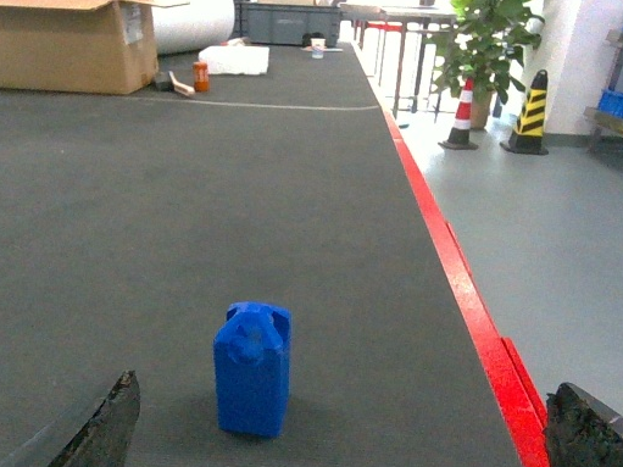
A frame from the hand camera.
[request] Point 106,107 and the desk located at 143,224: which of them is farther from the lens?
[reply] point 106,107
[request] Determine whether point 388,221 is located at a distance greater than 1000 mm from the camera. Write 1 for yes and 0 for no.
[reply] 0
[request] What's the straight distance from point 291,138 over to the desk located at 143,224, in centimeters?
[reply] 50.1
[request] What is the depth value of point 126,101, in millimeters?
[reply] 1365
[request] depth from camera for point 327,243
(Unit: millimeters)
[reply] 650
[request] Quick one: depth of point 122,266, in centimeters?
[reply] 56.6
